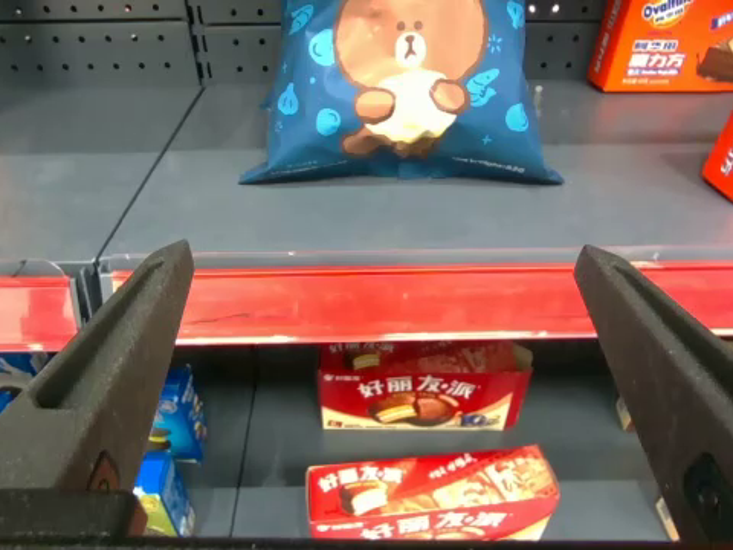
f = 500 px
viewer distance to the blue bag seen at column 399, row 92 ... 0.313 m
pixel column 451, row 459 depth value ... 0.539 m
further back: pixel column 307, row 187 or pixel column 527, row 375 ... Pixel column 527, row 375
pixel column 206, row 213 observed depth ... 0.303 m
